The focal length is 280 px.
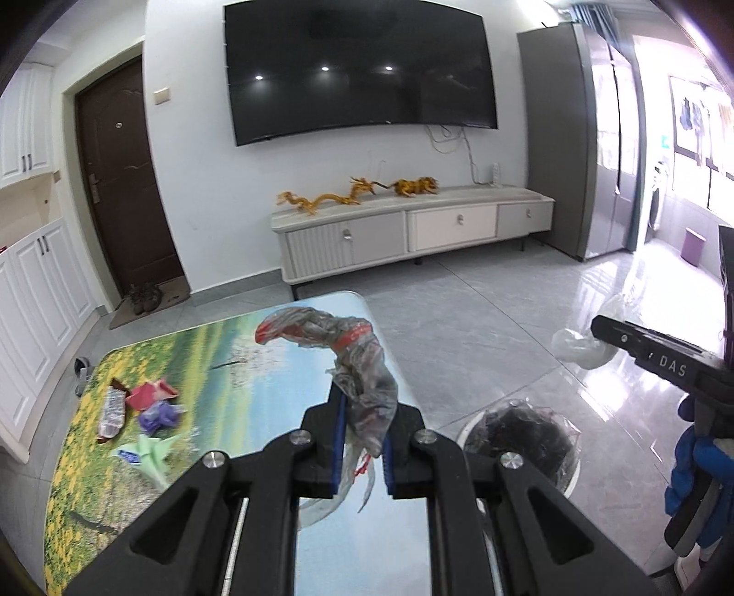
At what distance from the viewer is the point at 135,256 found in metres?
1.71

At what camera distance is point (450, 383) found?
0.87 m

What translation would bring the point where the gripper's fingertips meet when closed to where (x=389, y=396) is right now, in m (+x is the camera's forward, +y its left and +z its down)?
(-0.034, -0.010, -0.004)

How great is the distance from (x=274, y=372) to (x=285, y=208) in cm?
123.7

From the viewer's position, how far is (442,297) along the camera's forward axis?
4.301 ft

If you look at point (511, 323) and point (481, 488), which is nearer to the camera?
point (481, 488)

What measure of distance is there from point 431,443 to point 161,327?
176.0 centimetres

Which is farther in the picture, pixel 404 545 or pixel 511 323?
pixel 511 323

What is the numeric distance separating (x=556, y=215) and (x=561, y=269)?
458 mm

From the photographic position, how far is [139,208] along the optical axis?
1.54m

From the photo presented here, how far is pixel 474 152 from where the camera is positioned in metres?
1.52

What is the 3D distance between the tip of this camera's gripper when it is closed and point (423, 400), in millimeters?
769

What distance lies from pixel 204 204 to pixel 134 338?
911 millimetres

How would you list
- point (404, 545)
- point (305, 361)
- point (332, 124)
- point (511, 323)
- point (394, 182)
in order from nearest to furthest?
point (404, 545), point (305, 361), point (511, 323), point (332, 124), point (394, 182)

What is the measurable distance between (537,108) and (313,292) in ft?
6.62

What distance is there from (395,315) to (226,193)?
105.6 cm

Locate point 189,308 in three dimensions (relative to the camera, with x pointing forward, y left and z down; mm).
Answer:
(1491, 1063, -3)

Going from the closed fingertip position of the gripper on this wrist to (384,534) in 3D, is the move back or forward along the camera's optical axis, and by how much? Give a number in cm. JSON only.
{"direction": "forward", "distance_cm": 4.7}

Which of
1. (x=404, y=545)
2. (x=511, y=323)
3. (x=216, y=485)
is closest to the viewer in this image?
(x=216, y=485)

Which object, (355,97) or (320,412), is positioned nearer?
(320,412)

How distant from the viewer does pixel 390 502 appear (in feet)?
0.67

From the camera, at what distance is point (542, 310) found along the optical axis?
3.725ft

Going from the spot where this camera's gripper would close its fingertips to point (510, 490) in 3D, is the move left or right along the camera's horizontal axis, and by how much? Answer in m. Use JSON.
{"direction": "right", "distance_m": 0.037}

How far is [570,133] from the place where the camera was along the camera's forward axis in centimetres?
117.9

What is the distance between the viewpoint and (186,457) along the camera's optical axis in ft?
0.80

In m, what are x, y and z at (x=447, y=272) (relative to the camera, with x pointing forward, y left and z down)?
(1.518, -0.471, -0.207)

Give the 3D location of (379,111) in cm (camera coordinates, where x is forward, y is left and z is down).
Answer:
(120.3, -8.6, -103.2)
